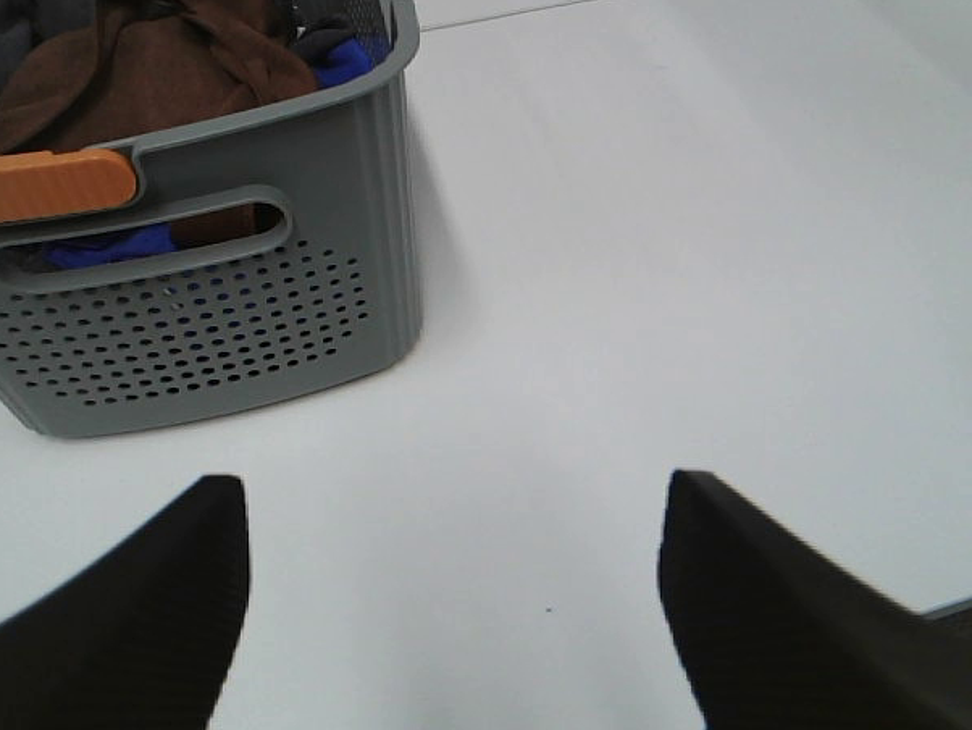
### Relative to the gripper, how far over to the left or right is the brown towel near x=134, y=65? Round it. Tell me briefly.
For the brown towel near x=134, y=65: 0.18 metres left.

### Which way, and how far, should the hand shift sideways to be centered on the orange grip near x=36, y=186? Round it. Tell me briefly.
For the orange grip near x=36, y=186: 0.15 metres left.

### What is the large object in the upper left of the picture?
A grey plastic basket

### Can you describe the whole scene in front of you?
A grey plastic basket with small holes in its side and an orange grip stands on a smooth white surface, holding brown, blue and dark fabric. The rest of the surface is almost bare. Two dark gripper fingers reach in from the bottom corners of the view.

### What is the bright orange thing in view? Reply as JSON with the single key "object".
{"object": "handle grip"}

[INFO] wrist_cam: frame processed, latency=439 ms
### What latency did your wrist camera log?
439 ms

